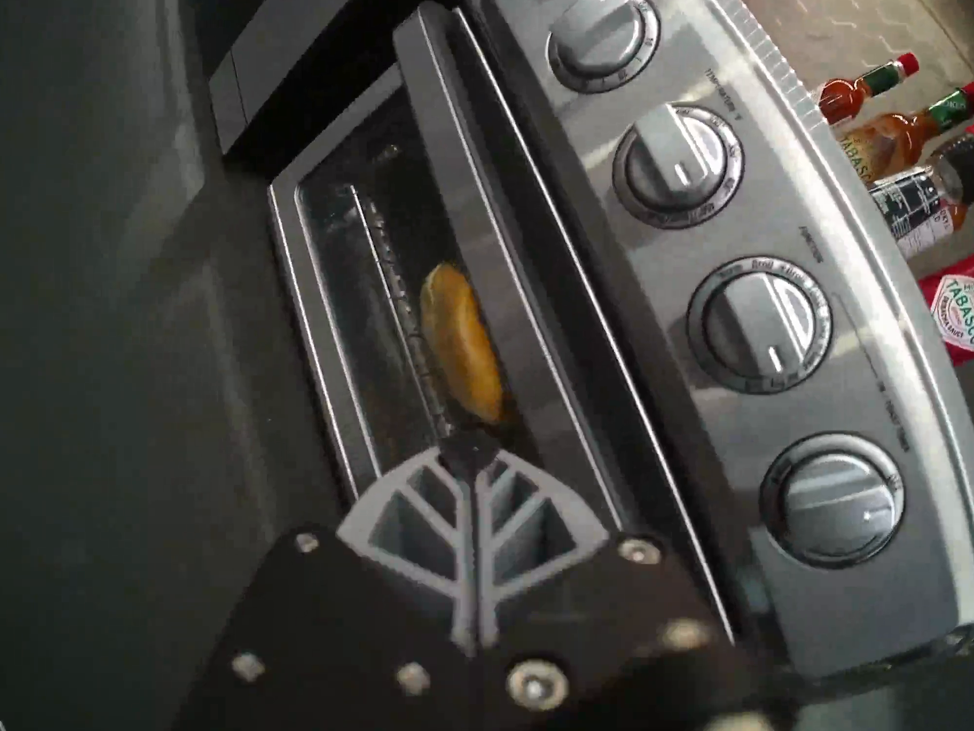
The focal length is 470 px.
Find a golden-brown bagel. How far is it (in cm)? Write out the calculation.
Position in the image: (456, 336)
Endpoints: (434, 269), (485, 422)
Size in pixels = √((485 − 434)² + (422 − 269)²) = 161 px
True size ≈ 10.1 cm
Distance = focal length × true size ÷ size in pixels = 470 × 10.1 ÷ 161 = 29.5 cm
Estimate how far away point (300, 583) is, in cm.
6.6
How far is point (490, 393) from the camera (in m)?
0.275
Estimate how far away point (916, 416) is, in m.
0.139
